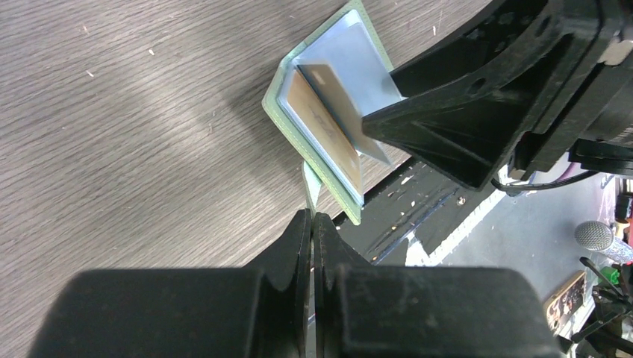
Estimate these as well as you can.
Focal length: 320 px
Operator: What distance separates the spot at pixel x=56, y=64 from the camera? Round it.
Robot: 0.17 metres
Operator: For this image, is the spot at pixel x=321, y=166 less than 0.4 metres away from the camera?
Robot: yes
